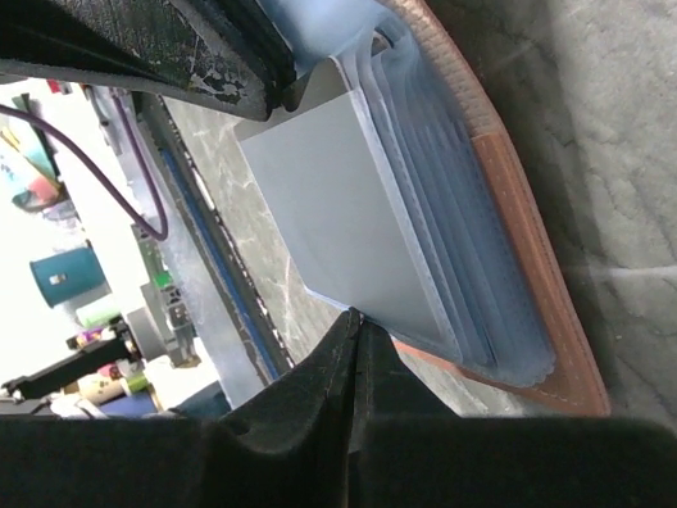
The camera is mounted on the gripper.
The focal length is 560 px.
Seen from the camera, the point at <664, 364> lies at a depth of 8.8 centimetres.
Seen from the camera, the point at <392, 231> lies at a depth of 10.7 centimetres.
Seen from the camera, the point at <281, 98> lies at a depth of 12.2 centimetres.
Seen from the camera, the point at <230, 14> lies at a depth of 11.4 centimetres.
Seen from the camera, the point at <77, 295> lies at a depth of 277.8 centimetres.
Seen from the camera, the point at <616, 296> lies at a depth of 9.2 centimetres.
